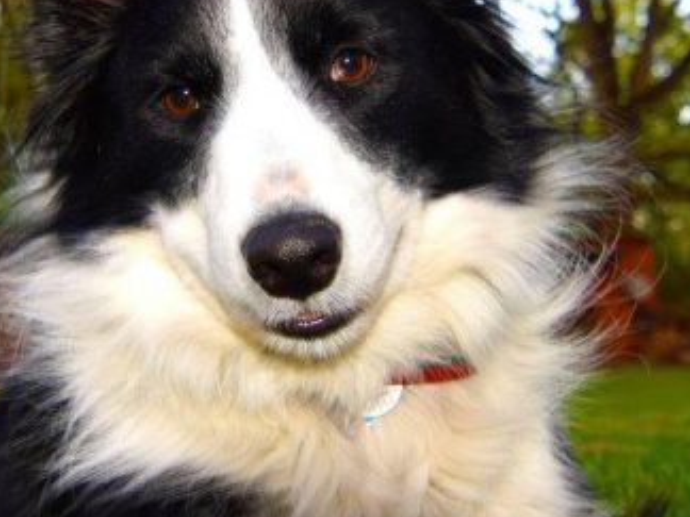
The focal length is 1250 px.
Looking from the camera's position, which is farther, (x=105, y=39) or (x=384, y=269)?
(x=105, y=39)

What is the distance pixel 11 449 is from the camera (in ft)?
12.7

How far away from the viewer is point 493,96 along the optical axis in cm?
342

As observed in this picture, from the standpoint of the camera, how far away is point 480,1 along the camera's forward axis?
11.4 feet

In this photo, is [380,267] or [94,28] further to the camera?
[94,28]

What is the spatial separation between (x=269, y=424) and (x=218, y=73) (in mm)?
857

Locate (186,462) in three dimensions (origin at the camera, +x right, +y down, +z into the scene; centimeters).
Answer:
(-36, 46, 281)

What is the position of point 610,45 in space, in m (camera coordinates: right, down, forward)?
(4.75, -3.82, 22.23)

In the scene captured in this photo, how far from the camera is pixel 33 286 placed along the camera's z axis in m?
3.48

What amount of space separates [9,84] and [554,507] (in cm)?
2145

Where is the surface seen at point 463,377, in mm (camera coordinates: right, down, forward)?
(293, 295, 3092)

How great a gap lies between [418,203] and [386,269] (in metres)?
0.29

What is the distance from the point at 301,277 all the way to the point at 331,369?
45cm

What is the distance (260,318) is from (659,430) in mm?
6181

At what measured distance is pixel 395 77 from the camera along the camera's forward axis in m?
3.12

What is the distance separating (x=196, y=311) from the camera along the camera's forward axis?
3.05m

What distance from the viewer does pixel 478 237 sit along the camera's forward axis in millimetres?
3208

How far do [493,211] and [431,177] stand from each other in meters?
0.23

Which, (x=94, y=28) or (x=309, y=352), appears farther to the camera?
(x=94, y=28)

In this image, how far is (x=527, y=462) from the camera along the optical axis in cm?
294

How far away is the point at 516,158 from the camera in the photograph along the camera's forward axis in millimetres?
3350
